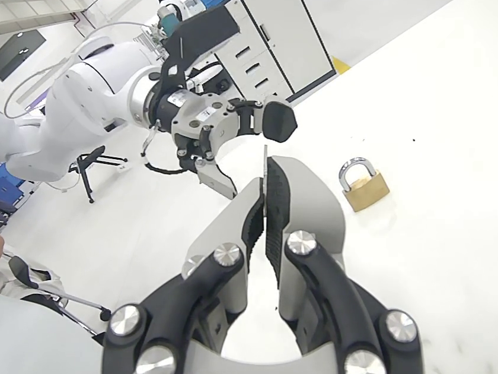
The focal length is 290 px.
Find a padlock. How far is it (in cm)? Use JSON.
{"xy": [363, 191], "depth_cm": 29.8}
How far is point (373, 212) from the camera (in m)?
0.296
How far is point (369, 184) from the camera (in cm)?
29.6
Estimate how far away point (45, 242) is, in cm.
331.0
